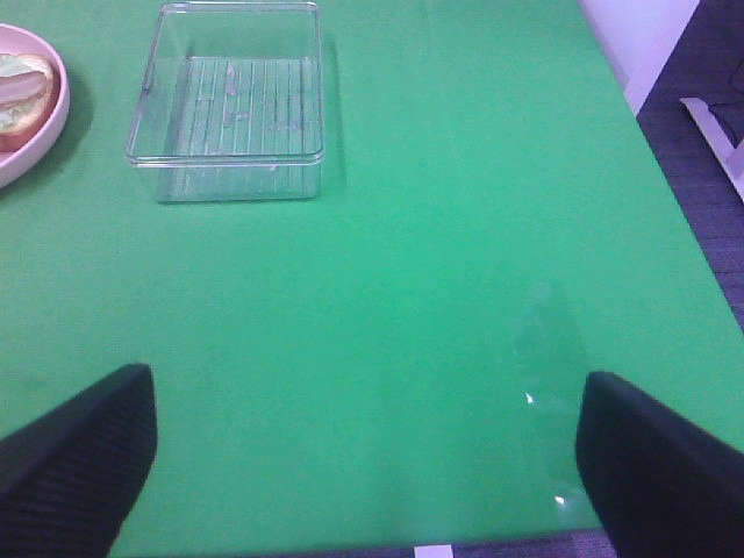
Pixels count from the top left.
<question>Tell me how much farther the gripper must advance to line up with the tray at column 227, row 98.
(1) 32.4 inches
(2) 16.1 inches</question>
<answer>2</answer>
<question>What's the sideways correction so the jaws line up with the tray at column 227, row 98?
(1) 4.5 inches left
(2) 4.5 inches right</question>
<answer>1</answer>
